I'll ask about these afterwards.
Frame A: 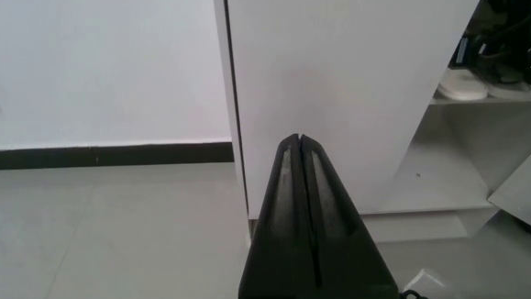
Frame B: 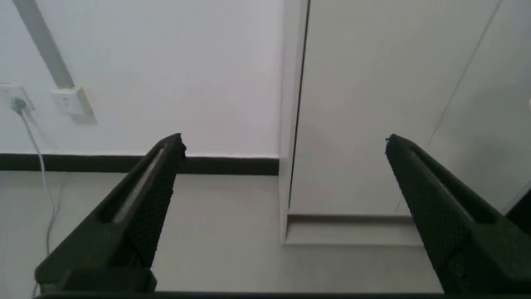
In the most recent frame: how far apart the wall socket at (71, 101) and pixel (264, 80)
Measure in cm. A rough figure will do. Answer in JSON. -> {"estimate_cm": 41}
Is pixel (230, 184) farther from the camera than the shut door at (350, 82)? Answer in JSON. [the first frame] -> {"estimate": true}
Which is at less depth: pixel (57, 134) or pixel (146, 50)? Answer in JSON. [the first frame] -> {"estimate": "pixel (146, 50)"}
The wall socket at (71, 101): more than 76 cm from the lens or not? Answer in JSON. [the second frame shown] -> {"estimate": false}
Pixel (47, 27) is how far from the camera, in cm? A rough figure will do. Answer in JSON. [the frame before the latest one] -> {"estimate_cm": 44}
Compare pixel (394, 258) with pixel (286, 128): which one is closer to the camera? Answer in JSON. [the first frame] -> {"estimate": "pixel (286, 128)"}
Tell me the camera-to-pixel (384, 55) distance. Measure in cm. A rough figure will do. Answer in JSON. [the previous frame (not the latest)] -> {"estimate_cm": 25}
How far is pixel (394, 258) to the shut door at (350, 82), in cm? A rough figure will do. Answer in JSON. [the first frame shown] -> {"estimate_cm": 38}
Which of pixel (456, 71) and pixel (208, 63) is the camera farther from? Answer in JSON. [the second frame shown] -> {"estimate": "pixel (208, 63)"}
